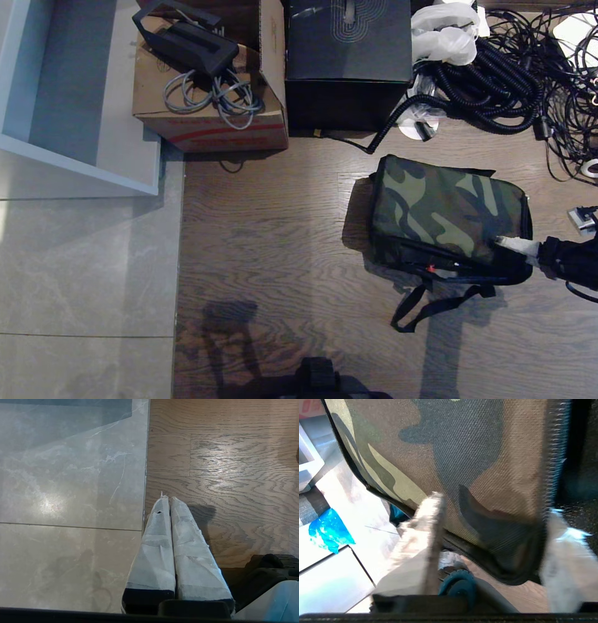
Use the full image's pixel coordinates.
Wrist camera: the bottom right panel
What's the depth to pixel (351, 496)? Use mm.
1113 mm.
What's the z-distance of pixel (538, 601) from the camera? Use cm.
42.1 cm.
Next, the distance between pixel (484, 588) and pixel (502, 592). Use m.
0.057 m.
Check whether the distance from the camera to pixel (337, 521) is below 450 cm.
Yes.
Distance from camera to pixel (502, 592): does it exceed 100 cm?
No.
